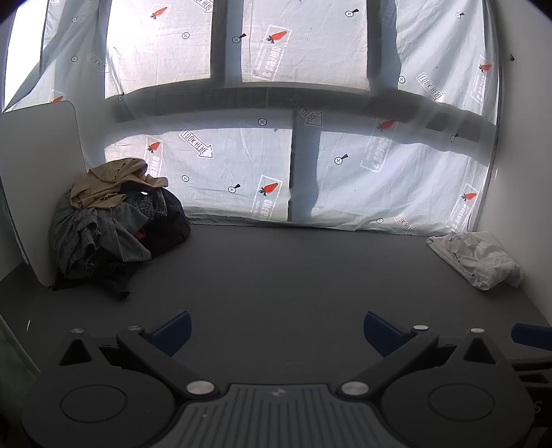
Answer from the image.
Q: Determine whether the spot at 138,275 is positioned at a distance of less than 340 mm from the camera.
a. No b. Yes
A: a
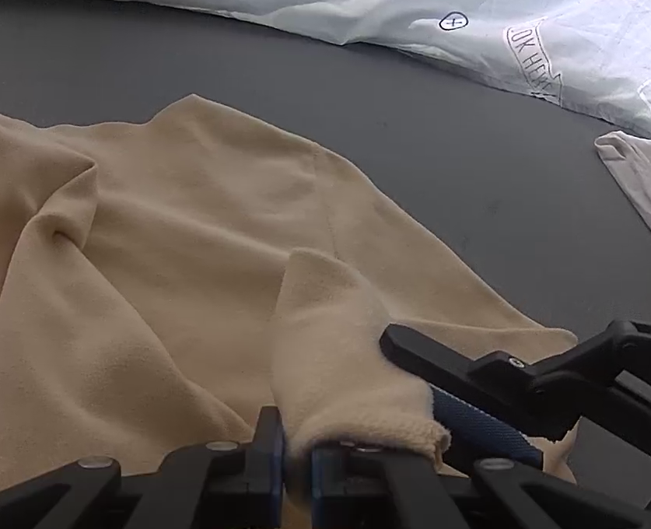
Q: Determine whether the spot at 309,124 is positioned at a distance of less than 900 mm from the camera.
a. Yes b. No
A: a
